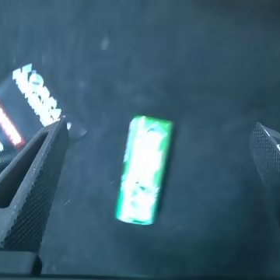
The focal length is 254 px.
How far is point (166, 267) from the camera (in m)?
0.23
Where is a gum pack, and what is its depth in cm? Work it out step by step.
Position in the image: (145, 169)
Edge pixels: (134, 223), (153, 117)
Apparent span = sqrt((153 - 134)^2 + (223 - 117)^2) = 108 px
Actual span: about 8.5 cm
Depth = focal length * actual span / apparent span = 254 * 8.5 / 108 = 20.0 cm
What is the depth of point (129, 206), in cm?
19.9
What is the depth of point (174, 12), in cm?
19.5
